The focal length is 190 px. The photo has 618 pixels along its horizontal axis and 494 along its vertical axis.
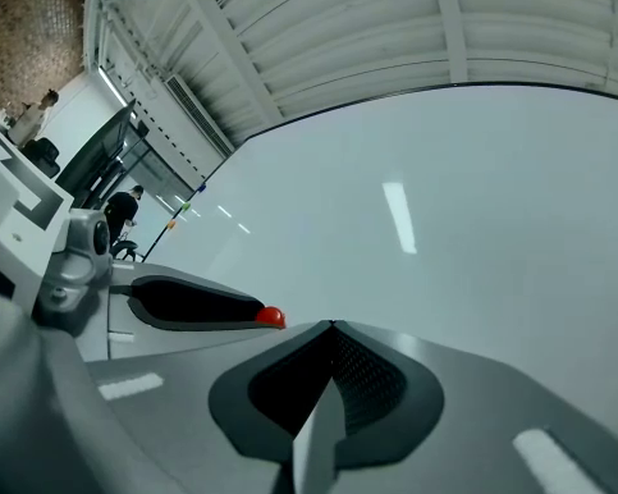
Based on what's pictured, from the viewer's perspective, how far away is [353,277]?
138 mm

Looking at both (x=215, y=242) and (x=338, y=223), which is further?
(x=215, y=242)

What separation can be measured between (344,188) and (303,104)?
72.00 inches

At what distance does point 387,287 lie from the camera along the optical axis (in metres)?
0.121

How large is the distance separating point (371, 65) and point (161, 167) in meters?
4.528

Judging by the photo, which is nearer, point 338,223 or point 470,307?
point 470,307

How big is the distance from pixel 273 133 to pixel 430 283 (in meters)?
0.525

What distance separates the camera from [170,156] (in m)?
3.543

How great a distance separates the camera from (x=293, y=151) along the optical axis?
32.3cm

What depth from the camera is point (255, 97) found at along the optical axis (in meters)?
1.486

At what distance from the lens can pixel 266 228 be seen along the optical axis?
0.227 meters

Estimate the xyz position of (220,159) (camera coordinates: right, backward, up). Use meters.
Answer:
(-1.237, -2.430, 1.170)

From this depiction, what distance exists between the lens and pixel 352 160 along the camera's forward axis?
0.219 m

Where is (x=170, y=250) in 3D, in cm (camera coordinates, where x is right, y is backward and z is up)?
(-28.4, -36.4, -1.1)

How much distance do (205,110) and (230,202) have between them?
8.264 feet

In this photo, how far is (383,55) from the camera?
882 mm

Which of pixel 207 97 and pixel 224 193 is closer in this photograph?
pixel 224 193

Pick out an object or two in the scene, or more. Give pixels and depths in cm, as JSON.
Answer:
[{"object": "magnet", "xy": [270, 318], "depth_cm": 13.9}]
